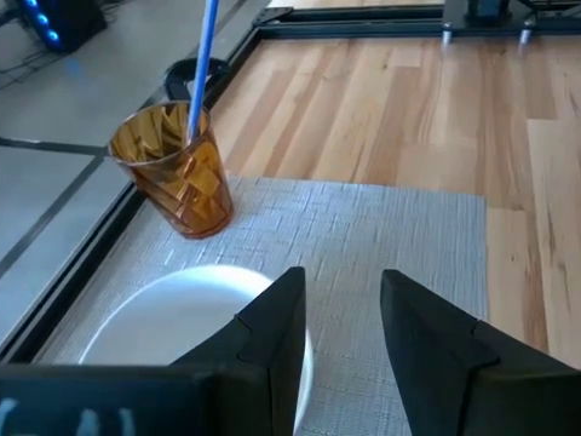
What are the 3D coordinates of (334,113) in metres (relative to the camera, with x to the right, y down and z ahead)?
(0.060, -0.140, 0.523)

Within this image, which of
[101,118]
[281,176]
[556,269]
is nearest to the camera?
[556,269]

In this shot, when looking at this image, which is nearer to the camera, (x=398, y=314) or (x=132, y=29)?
(x=398, y=314)

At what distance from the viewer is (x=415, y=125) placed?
0.475 metres

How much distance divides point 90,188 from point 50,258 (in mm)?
435

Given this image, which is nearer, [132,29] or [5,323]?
[5,323]

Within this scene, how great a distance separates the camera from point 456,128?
45.7cm

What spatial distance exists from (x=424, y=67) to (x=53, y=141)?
247.1 centimetres

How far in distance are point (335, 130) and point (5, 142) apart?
2760 mm

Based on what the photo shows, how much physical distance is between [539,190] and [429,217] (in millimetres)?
114

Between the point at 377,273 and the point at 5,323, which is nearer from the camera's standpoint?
the point at 377,273

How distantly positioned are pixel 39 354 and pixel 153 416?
0.400 meters

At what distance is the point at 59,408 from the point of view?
36 millimetres

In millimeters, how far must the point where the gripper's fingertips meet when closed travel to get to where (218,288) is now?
199

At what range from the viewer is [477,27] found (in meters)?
0.570

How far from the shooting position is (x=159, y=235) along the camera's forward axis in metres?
0.430

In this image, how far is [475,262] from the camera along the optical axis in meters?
0.335

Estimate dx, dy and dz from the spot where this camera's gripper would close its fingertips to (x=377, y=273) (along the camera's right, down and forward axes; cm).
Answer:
(6.1, 2.9, 23.8)

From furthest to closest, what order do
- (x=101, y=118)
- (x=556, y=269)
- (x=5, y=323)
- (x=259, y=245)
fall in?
(x=101, y=118) → (x=5, y=323) → (x=259, y=245) → (x=556, y=269)

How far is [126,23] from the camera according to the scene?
139.49 inches

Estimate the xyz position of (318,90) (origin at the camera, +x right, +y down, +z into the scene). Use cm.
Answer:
(4.2, -18.4, 56.6)

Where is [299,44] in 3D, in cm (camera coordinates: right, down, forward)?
(1.7, -29.8, 67.4)

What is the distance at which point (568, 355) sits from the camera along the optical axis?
0.269 m

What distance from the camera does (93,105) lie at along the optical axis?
262.5cm

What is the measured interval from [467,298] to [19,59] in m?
4.066

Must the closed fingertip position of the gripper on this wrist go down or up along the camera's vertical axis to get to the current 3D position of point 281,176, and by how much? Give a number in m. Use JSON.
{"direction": "up", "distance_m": 0.068}

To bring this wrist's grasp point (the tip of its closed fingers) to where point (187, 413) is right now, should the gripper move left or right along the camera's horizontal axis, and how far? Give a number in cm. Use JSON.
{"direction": "left", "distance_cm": 2.6}
